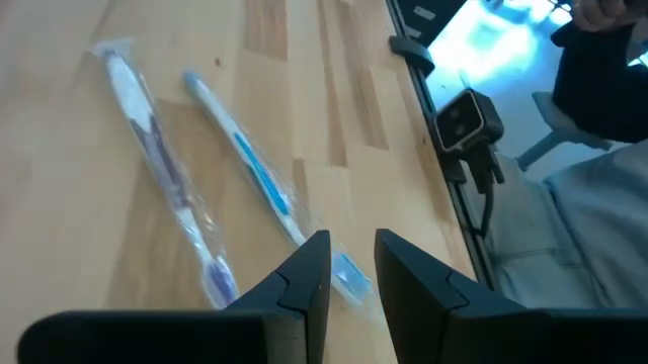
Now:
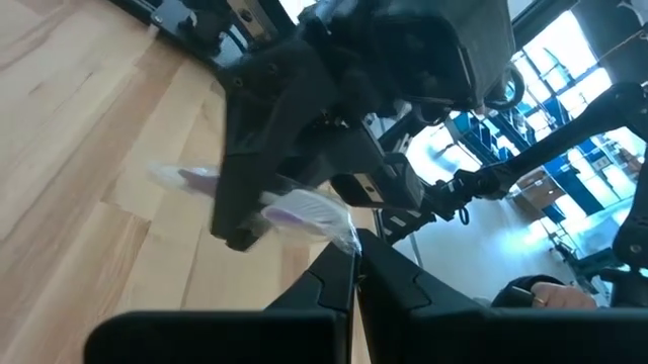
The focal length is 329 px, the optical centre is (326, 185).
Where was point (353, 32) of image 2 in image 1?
moved
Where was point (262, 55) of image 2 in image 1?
moved
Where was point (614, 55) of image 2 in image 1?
out of view
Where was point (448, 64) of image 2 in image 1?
moved
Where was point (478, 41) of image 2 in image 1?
moved
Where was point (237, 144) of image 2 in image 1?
moved
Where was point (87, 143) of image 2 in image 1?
out of view
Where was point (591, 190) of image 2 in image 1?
out of view
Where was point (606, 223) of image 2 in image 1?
out of view
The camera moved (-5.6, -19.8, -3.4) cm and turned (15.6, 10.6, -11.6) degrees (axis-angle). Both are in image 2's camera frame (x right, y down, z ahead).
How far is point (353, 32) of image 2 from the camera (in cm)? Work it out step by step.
Same point in image 1: it moved, so can't triangulate
Depth by eye ≈ 14.5 cm
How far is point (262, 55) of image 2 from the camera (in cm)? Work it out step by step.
Same point in image 1: it moved, so can't triangulate
Depth by eye ≈ 13.8 cm
